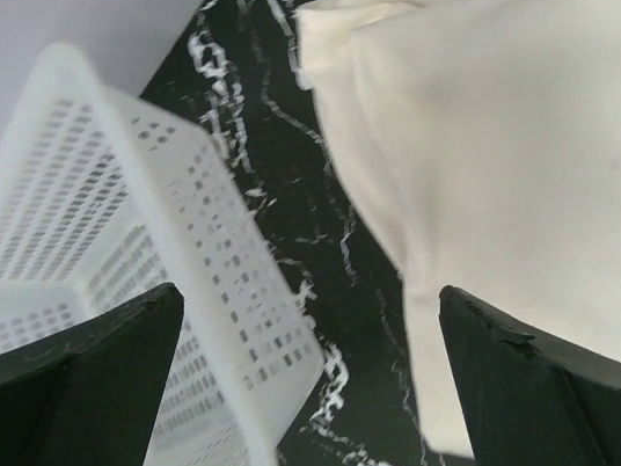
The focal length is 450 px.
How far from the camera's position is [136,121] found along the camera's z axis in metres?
0.26

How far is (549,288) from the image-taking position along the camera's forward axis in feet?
0.67

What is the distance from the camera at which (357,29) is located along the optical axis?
0.21 meters

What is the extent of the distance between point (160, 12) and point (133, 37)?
27mm

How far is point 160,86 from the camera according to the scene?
0.36 metres

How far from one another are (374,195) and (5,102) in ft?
0.87

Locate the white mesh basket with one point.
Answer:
(118, 256)

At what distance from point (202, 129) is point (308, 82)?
90 millimetres

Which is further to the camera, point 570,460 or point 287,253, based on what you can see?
point 287,253

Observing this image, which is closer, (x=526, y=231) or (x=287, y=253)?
(x=526, y=231)

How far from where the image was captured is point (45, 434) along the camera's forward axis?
0.250 ft

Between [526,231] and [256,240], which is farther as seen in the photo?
[256,240]

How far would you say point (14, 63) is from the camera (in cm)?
28.7

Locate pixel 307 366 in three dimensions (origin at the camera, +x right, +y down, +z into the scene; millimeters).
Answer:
(-2, 79, 265)

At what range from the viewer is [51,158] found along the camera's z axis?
310 millimetres

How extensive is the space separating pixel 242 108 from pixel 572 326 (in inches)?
9.18

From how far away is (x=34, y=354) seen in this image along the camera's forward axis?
8.7 cm

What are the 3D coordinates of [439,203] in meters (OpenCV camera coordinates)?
(0.063, -0.014, 0.219)
